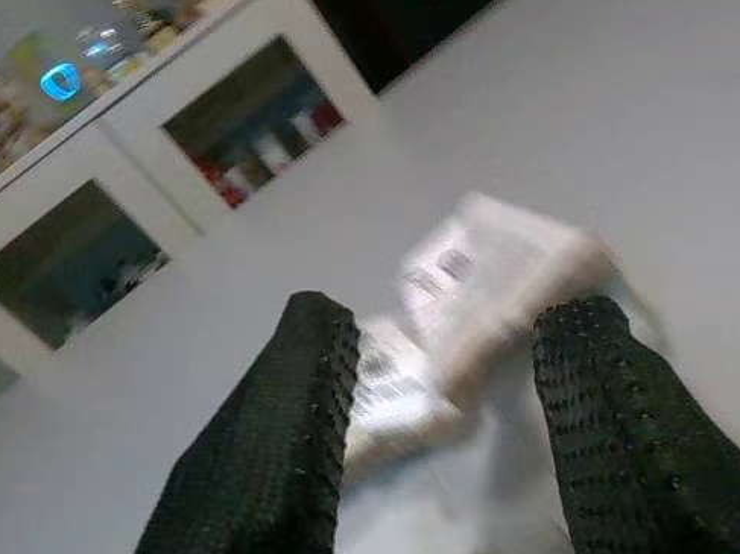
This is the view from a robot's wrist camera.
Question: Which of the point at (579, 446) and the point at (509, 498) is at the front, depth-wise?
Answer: The point at (579, 446).

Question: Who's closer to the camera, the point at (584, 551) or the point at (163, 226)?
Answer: The point at (584, 551).

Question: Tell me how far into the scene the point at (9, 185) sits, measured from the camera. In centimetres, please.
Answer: 89.5 centimeters.

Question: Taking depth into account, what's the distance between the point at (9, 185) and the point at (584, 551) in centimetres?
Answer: 98.9 centimeters.

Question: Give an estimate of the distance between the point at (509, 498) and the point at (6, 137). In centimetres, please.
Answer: 117.6 centimeters.

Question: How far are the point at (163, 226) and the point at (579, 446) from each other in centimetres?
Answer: 93.7 centimeters.

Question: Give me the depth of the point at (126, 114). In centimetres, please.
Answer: 89.3 centimeters.

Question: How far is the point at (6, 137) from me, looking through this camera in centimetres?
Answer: 107.1 centimeters.

